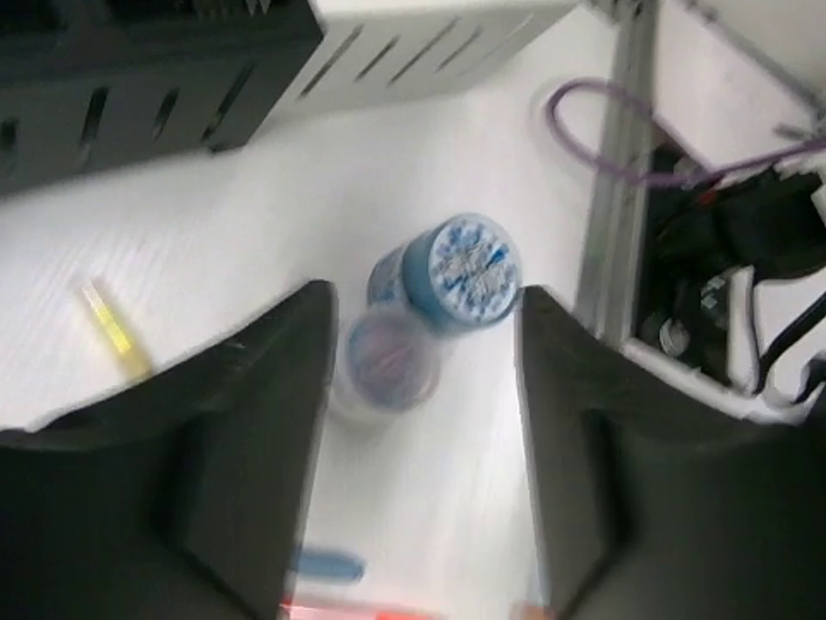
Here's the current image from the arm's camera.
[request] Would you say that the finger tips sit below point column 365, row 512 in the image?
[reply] no
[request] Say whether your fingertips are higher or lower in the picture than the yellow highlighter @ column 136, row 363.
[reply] higher
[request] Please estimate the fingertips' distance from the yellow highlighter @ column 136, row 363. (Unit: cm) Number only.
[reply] 23.3
